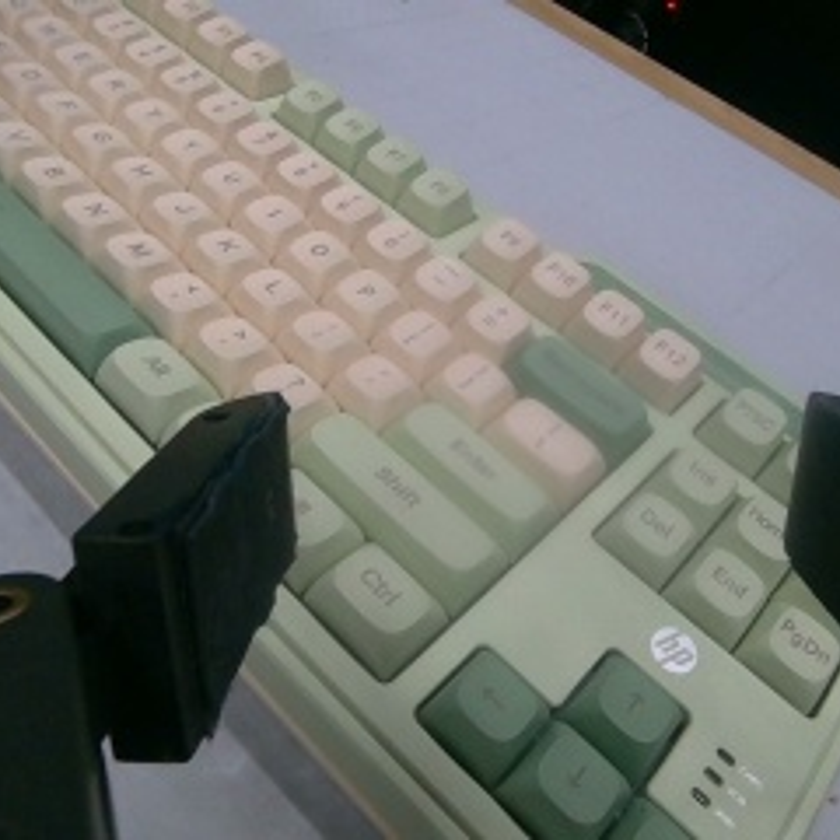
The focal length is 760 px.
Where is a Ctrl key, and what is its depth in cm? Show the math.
Location: (365, 600)
Endpoints: (332, 567), (414, 648)
Span in the image = √((414 − 332)² + (648 − 567)²) = 115 px
True span ≈ 2.2 cm
Distance = focal length × true span / span in the image = 760 × 2.2 / 115 = 14.5 cm
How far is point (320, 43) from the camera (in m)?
0.360
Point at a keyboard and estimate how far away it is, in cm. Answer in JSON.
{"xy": [551, 659], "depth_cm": 14.9}
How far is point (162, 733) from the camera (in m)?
0.069
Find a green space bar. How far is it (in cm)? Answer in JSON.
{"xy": [15, 246], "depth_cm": 17.9}
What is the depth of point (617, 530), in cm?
16.8
